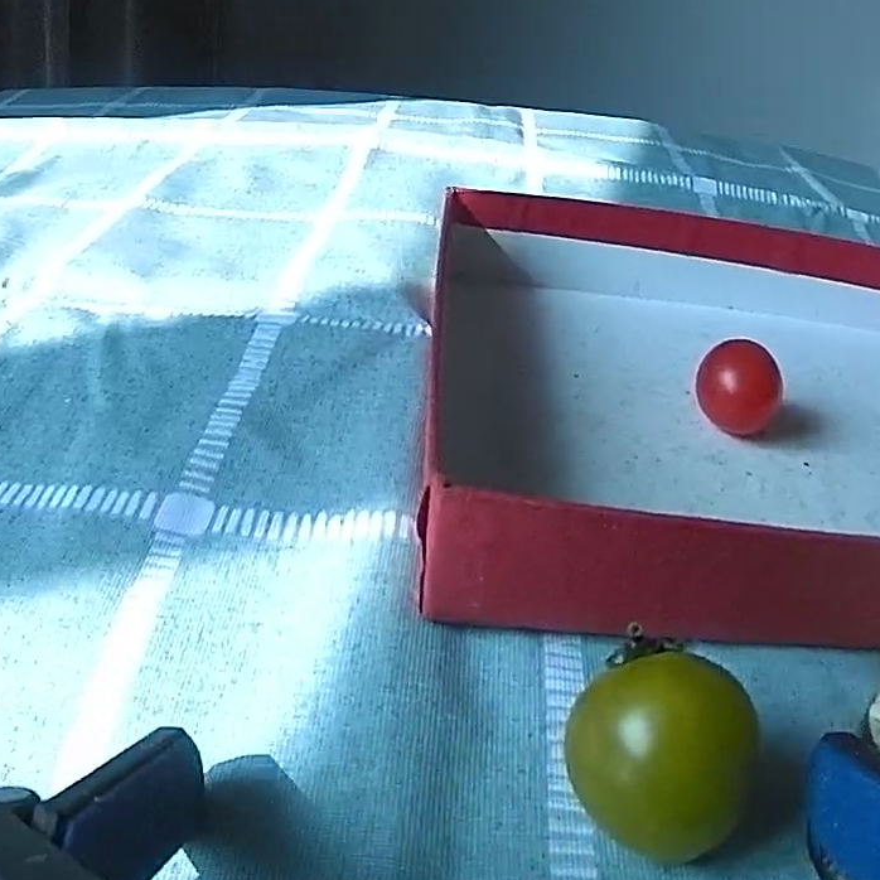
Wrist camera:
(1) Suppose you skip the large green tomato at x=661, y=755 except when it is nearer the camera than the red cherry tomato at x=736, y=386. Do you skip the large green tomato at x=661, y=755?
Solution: No
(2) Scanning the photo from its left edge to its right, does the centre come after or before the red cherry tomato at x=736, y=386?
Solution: Before
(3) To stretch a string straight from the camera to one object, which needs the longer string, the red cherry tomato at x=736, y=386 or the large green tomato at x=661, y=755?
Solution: The red cherry tomato
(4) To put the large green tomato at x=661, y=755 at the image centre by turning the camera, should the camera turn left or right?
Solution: Right
